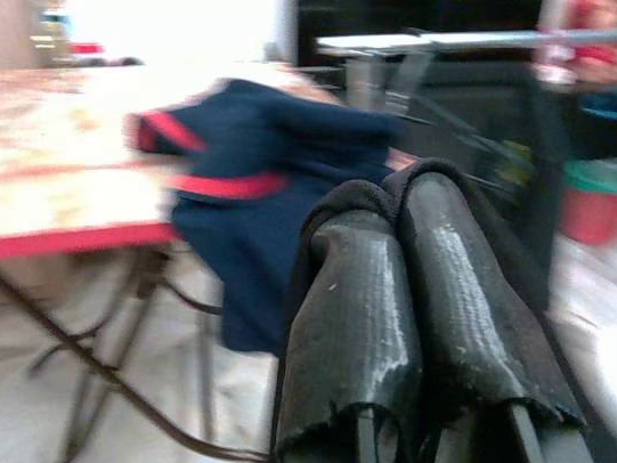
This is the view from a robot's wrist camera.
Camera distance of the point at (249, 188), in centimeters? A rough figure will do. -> roughly 35 cm
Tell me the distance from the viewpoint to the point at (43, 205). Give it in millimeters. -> roughly 358 mm
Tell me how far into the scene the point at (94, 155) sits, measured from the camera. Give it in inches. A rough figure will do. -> roughly 18 in
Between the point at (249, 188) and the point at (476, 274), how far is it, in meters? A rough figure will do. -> roughly 0.30 m
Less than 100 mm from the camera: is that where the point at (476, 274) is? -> yes
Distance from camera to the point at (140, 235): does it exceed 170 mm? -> yes
